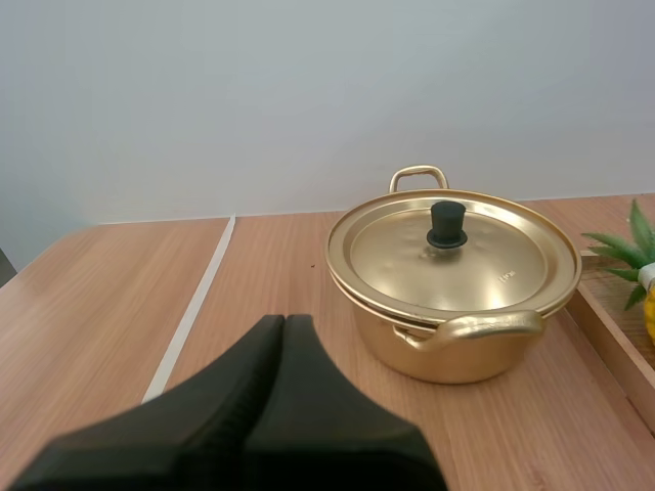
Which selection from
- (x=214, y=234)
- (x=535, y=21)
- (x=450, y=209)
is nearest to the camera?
(x=450, y=209)

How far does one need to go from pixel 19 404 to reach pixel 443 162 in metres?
0.444

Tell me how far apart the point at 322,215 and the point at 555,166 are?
27.9 centimetres

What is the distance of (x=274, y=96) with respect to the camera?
0.426m

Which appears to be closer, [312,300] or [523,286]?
[523,286]

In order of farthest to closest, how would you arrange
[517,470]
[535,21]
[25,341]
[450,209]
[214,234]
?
[214,234], [535,21], [25,341], [450,209], [517,470]

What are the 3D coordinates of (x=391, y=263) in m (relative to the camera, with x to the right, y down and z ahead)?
(0.038, 0.013, 0.268)

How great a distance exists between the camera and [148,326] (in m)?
0.336

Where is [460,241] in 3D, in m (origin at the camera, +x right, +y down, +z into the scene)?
(0.086, -0.002, 0.272)

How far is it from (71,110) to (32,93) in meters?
0.040

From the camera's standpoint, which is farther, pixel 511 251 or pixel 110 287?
pixel 110 287

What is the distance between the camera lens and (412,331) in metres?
0.228

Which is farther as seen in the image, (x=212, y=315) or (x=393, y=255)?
(x=212, y=315)

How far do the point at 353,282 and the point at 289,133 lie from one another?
0.252 metres

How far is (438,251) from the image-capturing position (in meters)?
0.269

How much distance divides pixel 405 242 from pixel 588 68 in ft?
0.987

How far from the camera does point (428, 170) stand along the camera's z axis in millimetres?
359

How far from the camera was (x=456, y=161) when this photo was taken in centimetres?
46.1

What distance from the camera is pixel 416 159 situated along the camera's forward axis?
1.513 ft

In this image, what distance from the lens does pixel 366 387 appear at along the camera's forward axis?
0.270 m

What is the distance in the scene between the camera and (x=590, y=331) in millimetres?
289

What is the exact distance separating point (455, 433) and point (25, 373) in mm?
314

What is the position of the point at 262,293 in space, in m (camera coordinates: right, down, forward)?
(-0.066, 0.045, 0.367)
